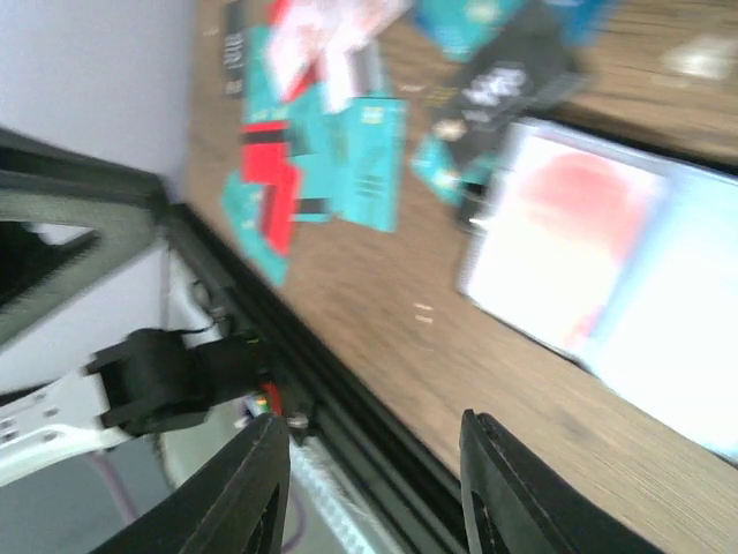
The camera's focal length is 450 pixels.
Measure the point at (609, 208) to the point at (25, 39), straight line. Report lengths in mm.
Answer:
about 578mm
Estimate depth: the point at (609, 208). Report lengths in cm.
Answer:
about 18.6cm
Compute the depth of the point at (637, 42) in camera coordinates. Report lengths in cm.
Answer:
about 18.1cm
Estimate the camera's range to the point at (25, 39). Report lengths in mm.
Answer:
about 465mm
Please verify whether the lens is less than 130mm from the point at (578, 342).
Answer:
no
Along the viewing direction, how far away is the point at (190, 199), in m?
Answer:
about 0.574m
